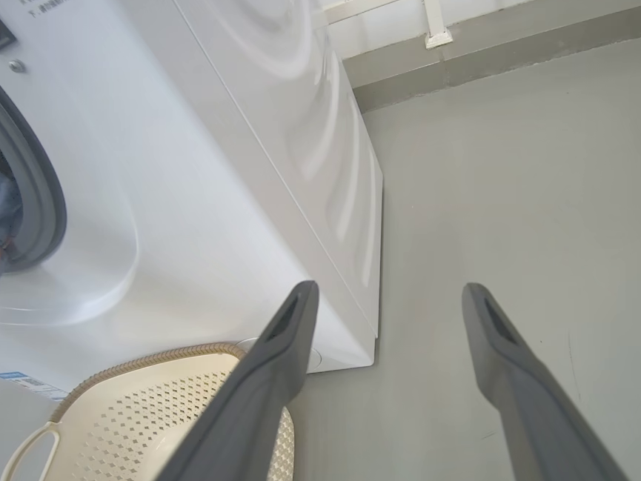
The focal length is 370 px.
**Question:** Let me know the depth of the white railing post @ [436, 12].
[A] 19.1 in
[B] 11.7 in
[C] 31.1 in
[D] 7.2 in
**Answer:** C

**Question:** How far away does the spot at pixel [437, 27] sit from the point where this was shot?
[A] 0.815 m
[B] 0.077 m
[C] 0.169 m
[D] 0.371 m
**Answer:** A

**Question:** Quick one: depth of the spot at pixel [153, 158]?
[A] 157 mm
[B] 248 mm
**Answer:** B

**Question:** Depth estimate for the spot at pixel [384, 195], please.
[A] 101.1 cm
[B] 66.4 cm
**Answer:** B

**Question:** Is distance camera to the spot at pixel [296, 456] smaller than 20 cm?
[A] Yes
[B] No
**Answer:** B

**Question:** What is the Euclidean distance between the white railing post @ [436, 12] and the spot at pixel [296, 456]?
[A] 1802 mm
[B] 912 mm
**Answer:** B

